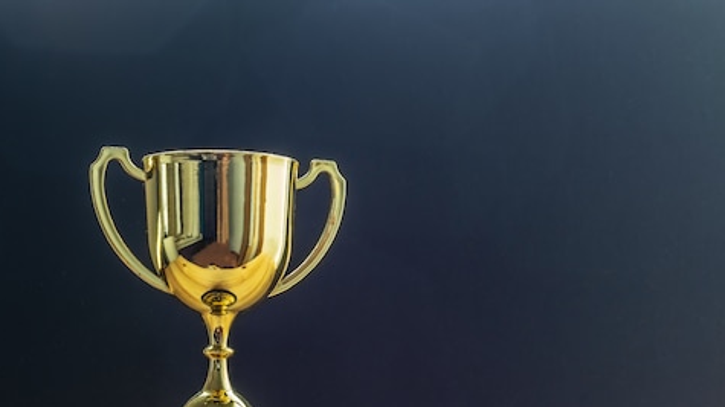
Q1. Tell me how far it is between the trophy rim at 214,153 and the trophy handle at 107,212.
A1. 0.09 meters

Q2. Sanity check: how long is the trophy rim at 214,153 really?
A2. 0.08 meters

Q3. wondering how long the trophy handle at 107,212 is
A3. 0.09 meters

Q4. How far does the trophy rim at 214,153 lie from the point of view of this shot?
A4. 1.24 meters

Q5. 0.06 meters of clearance, enough for the trophy handle at 107,212?
A5. Yes

